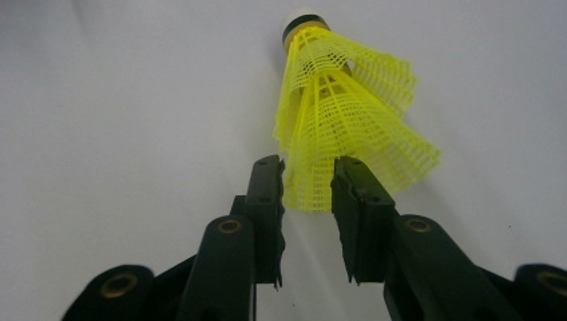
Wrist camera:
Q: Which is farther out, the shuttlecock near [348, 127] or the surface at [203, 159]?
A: the surface at [203, 159]
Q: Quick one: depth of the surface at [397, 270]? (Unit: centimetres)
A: 7.1 cm from the camera.
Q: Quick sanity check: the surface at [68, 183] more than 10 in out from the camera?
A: No
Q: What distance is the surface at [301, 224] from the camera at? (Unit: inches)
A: It's 5.8 in away.
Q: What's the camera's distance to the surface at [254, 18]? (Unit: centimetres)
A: Maybe 18.3 cm.
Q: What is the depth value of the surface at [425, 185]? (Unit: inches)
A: Estimated at 6.0 in.
